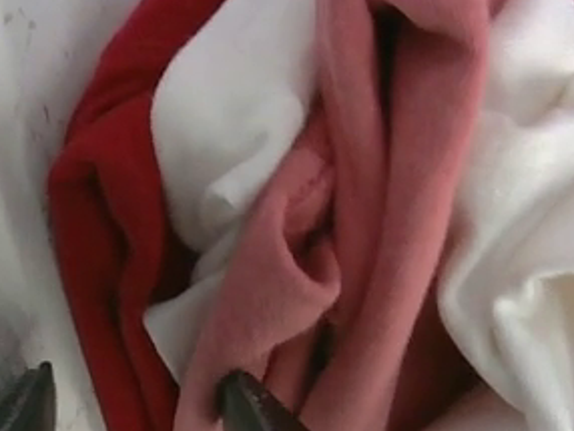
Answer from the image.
- If I'm looking through this camera, how far away is pixel <390, 127>?
- around 12.6cm
- If I'm looking through this camera, how far away is pixel <209, 9>?
- around 16.0cm
- If I'm looking through this camera, how far away is pixel <430, 429>?
- around 16.3cm
- If I'm looking through this camera, how far away is pixel <87, 429>?
- around 16.4cm
- If I'm looking through this camera, how far away is pixel <406, 359>?
- around 15.0cm
